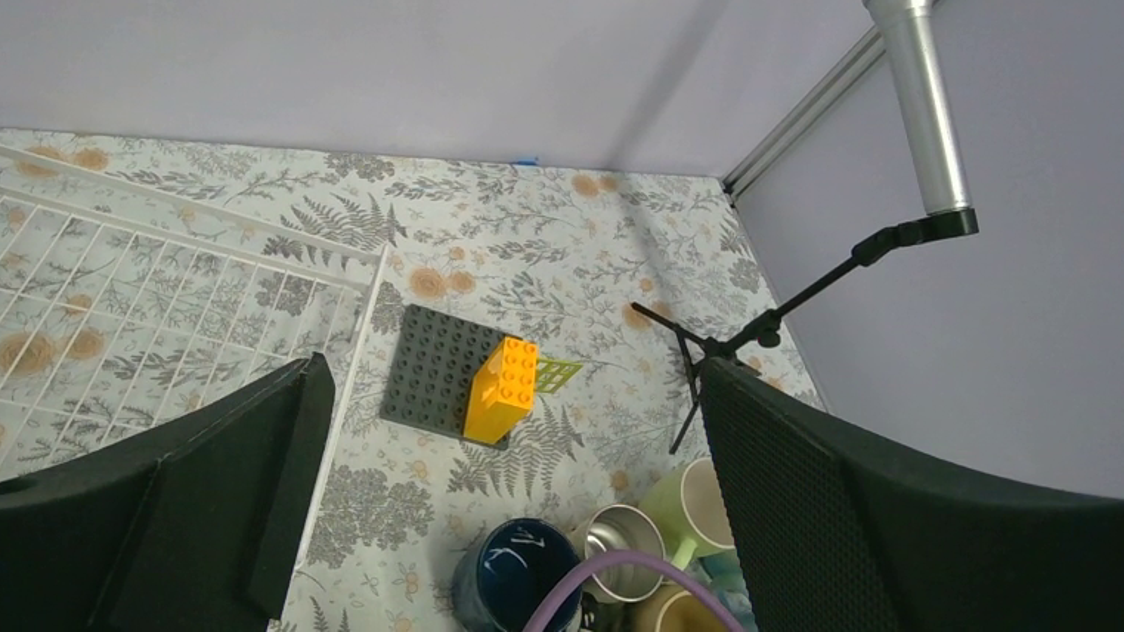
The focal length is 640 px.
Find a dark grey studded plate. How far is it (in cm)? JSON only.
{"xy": [446, 344], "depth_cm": 65.9}
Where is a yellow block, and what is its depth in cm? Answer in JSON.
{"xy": [502, 387], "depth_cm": 54.4}
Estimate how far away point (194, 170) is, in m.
0.661
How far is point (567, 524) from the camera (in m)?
0.614
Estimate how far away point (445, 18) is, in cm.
62.9
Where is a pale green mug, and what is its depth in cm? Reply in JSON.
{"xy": [681, 502], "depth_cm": 55.6}
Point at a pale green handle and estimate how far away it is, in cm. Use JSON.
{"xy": [686, 547], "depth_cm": 55.1}
